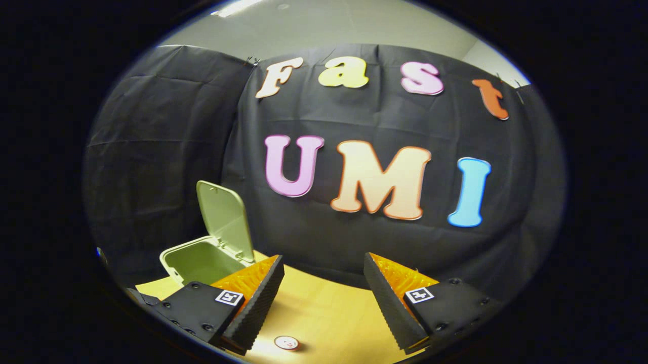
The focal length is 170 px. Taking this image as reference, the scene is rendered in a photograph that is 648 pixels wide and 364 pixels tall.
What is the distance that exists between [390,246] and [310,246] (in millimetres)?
343

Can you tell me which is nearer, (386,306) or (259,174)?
(386,306)

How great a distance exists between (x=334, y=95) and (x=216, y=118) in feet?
2.627

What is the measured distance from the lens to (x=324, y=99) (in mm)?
587

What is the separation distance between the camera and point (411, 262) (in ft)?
1.834

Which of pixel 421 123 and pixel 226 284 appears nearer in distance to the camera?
pixel 226 284

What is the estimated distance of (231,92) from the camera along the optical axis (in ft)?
2.599

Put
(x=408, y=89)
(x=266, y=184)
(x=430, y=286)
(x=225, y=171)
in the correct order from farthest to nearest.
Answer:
1. (x=225, y=171)
2. (x=266, y=184)
3. (x=408, y=89)
4. (x=430, y=286)

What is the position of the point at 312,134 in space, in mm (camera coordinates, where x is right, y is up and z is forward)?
(-31, 287, 620)

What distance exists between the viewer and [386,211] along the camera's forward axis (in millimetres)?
563

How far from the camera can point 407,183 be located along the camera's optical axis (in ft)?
1.716

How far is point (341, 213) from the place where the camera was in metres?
0.628

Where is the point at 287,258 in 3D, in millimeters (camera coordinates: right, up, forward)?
(-159, -338, 772)

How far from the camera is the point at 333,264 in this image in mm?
687

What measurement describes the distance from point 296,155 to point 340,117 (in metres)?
0.246

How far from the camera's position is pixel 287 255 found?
2.523 ft

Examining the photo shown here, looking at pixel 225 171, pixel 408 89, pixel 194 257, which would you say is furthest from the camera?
pixel 225 171

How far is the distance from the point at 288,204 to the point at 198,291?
651 millimetres

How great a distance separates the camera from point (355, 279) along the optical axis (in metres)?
0.667

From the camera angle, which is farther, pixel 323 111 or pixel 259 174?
pixel 259 174

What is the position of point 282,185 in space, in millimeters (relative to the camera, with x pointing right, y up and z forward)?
(-157, 62, 696)

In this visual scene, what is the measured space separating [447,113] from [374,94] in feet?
1.004

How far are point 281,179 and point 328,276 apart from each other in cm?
55.5
